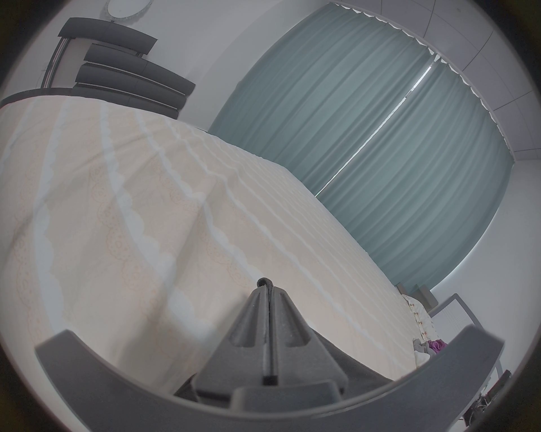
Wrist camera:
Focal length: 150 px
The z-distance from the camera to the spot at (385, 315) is 31 centimetres.
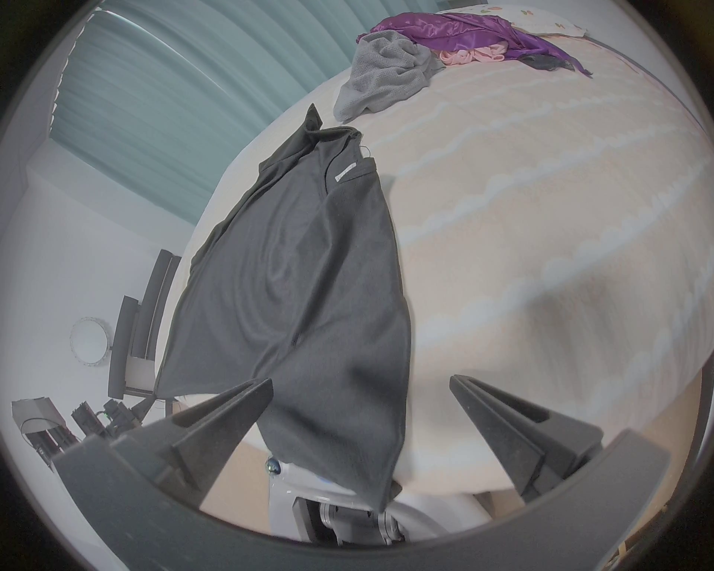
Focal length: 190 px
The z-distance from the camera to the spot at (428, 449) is 9 centimetres.
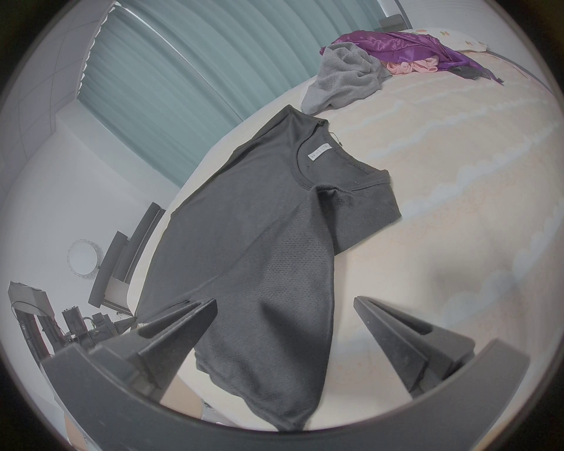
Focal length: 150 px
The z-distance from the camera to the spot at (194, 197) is 44 centimetres.
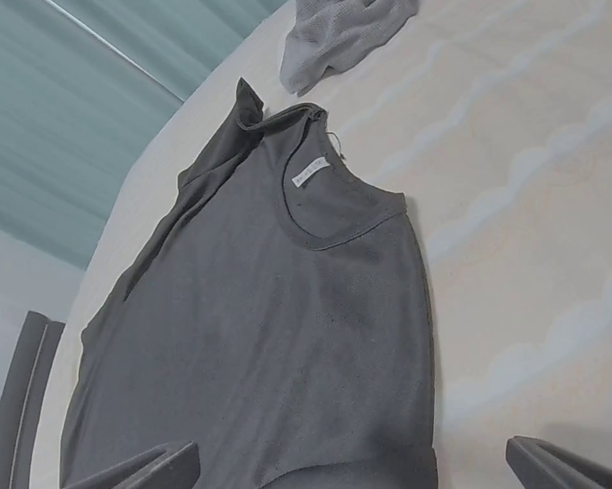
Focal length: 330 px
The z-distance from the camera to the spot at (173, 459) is 8 centimetres.
